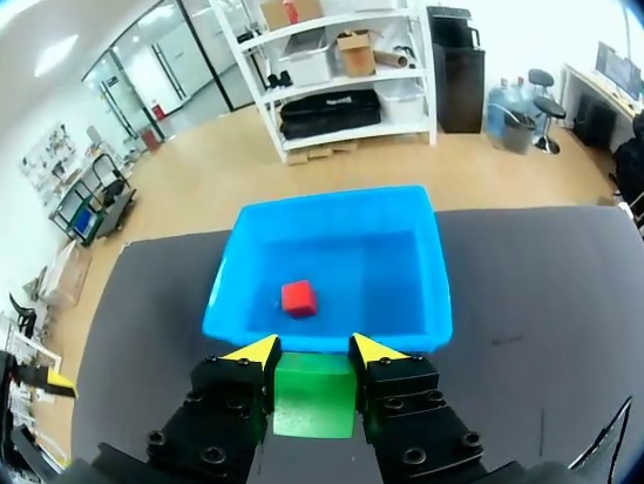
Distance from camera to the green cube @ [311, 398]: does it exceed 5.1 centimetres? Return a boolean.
true
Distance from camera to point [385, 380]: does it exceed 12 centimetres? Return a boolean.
false
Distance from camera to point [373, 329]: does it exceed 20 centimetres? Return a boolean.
true
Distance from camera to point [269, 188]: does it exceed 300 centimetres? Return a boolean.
false
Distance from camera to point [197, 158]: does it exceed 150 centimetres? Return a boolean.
true
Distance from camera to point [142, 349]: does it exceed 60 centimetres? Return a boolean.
false
